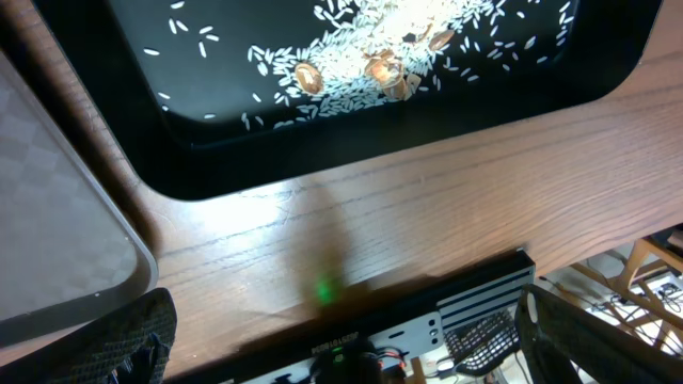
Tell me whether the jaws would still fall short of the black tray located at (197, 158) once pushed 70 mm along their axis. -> yes
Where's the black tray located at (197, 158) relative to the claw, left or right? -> Easy: left.
